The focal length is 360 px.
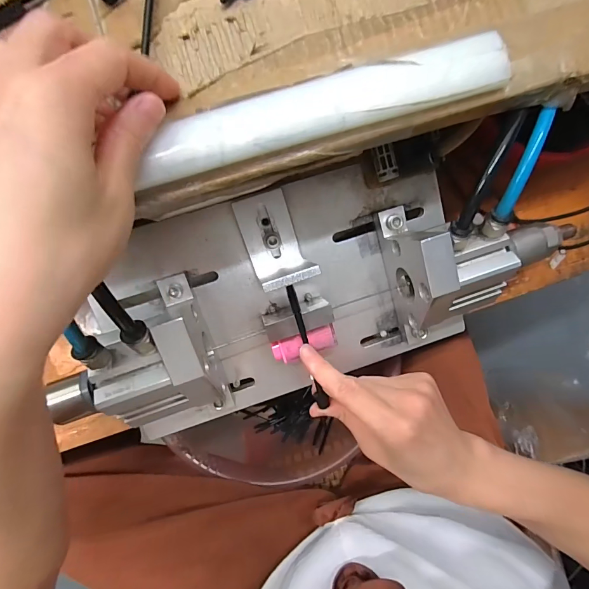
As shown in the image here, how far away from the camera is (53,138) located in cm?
11.5

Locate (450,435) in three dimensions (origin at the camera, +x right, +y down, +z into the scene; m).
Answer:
(0.103, 0.093, 0.235)

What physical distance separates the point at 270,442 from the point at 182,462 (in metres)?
0.14

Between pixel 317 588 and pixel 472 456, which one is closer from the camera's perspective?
pixel 472 456

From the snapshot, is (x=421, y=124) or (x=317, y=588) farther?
(x=317, y=588)

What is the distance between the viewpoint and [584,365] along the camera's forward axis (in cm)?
114.9

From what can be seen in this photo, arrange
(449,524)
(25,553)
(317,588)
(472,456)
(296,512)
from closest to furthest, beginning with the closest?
1. (25,553)
2. (472,456)
3. (317,588)
4. (449,524)
5. (296,512)

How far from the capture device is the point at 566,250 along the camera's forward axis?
1.092 ft

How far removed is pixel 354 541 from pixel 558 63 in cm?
38.9

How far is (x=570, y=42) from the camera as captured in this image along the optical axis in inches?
7.56

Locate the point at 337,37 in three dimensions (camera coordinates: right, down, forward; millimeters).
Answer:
(23, -135, 189)

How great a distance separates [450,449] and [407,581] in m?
0.16

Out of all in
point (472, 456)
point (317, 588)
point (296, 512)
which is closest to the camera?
point (472, 456)

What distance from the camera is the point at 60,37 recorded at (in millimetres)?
139

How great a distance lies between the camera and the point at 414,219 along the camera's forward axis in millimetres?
287

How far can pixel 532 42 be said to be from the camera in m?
0.19

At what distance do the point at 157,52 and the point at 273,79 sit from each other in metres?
0.06

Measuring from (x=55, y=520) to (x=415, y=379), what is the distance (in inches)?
9.27

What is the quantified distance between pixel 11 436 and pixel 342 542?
0.31 meters

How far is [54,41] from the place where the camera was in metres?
0.14

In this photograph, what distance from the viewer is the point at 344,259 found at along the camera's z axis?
0.28 metres

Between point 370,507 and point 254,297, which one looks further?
point 370,507

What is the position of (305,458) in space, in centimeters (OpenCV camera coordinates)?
(1.6, 24.0, 52.2)
